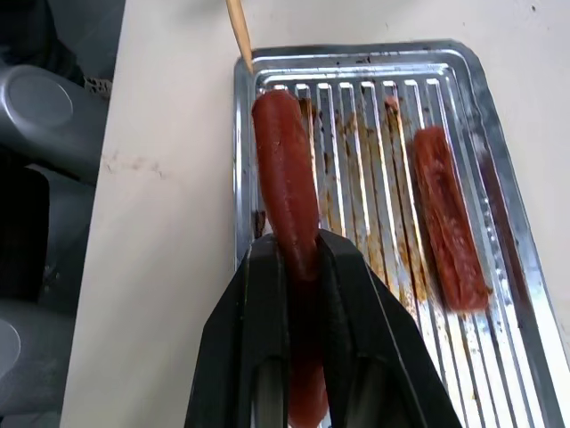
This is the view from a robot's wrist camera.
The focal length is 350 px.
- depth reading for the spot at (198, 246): 18.4 centimetres
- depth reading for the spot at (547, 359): 15.6 centimetres
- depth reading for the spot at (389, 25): 22.9 centimetres
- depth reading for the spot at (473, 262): 16.2 centimetres
